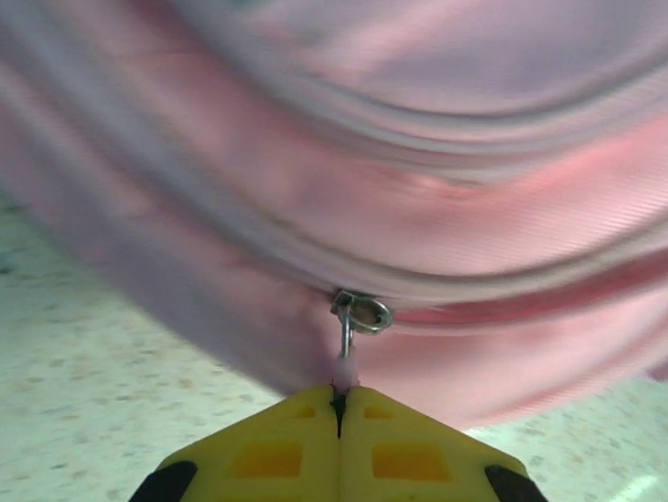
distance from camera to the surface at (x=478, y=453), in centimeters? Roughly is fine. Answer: 7
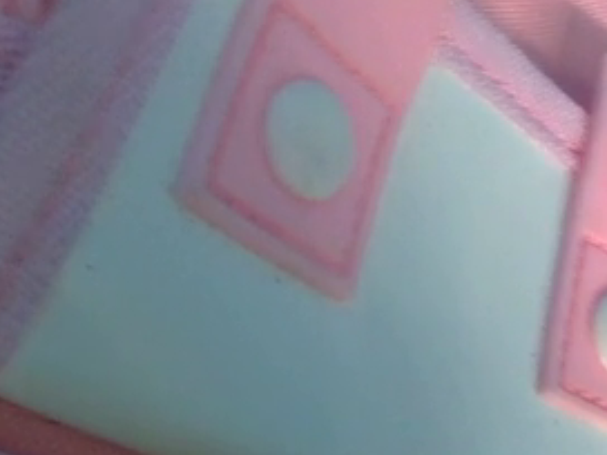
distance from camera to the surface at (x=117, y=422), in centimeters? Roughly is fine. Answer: 9
